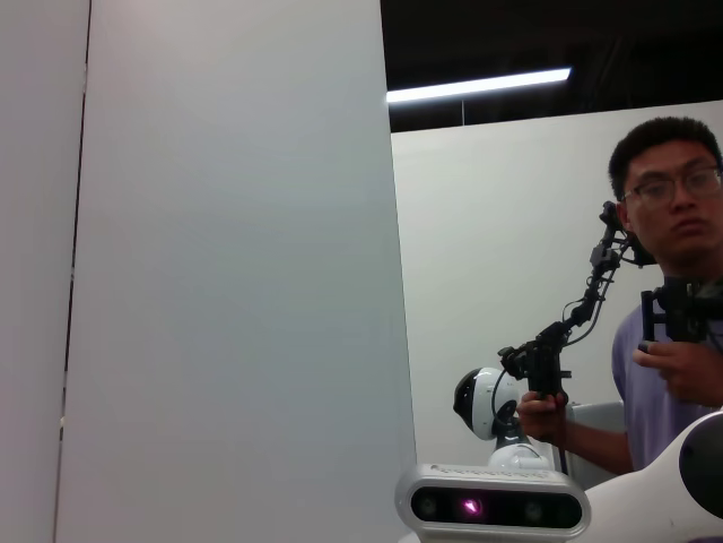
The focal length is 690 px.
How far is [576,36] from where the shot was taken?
3.42m

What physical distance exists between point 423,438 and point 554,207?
115.9 cm

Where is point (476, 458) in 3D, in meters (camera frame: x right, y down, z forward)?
(0.475, 0.721, 2.701)

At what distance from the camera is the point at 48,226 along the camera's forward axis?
767mm

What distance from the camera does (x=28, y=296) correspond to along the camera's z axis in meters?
0.72

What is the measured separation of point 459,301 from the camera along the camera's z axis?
293.7cm

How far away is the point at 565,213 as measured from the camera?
9.914 ft

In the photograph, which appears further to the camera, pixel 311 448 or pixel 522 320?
pixel 522 320

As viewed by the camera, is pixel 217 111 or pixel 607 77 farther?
pixel 607 77

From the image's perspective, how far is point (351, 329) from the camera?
0.77 metres

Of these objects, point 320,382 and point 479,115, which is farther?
point 479,115

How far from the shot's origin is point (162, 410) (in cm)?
75.9

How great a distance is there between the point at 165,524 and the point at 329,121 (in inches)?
19.56

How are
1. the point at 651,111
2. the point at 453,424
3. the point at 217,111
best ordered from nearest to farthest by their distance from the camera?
the point at 217,111, the point at 453,424, the point at 651,111

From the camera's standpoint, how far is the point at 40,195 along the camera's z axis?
29.75 inches

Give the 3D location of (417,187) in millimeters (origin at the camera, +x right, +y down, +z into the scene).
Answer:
(287, -398, 3144)

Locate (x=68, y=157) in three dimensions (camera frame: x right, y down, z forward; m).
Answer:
(-0.342, -0.139, 0.829)

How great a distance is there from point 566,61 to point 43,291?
344.8cm

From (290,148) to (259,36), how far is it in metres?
0.17

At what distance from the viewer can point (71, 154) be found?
32.95 inches

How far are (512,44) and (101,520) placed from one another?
10.729 feet

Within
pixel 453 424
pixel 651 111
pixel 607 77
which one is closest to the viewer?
pixel 453 424

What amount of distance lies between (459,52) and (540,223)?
108.7 cm
